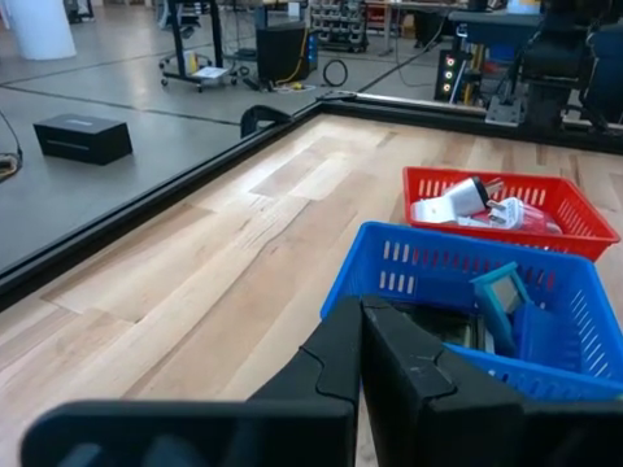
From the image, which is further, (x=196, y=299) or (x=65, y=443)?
(x=196, y=299)

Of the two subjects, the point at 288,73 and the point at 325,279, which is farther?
the point at 288,73

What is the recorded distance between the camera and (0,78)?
4.16m

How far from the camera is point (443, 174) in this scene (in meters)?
0.39

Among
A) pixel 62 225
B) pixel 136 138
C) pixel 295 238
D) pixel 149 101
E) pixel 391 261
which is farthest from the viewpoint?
pixel 149 101

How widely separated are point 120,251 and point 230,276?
11.0 centimetres

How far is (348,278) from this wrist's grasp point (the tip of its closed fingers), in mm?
156

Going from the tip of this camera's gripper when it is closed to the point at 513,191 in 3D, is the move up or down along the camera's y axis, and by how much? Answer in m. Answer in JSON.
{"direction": "up", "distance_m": 0.059}

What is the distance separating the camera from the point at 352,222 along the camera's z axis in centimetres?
42.2

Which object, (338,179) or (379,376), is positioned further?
(338,179)

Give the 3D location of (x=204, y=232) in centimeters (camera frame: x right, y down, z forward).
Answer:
(-10.2, -0.1, 40.5)

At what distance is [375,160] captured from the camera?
569 mm

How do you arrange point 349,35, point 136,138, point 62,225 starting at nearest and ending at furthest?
point 62,225 → point 136,138 → point 349,35

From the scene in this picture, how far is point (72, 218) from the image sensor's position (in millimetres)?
2041

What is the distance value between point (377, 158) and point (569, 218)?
269 mm

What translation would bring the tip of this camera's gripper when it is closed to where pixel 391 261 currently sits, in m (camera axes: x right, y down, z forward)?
(0.047, 0.001, 0.203)

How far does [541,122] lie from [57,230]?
2014 mm

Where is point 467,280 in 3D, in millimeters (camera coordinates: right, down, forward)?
(112, 34, 298)

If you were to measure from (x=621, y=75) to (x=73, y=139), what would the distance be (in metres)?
2.82

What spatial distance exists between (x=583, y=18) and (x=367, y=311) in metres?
0.64

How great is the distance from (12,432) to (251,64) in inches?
180.78

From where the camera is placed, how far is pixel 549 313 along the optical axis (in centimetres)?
26.1

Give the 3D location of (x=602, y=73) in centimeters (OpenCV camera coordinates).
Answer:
(58.5, -32.2, 82.6)

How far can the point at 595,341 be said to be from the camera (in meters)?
0.23

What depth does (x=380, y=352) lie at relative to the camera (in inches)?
3.10

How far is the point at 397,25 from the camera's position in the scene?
519.5 centimetres

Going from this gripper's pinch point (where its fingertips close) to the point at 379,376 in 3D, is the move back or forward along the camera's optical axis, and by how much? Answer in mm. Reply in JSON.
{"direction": "back", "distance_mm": 28}
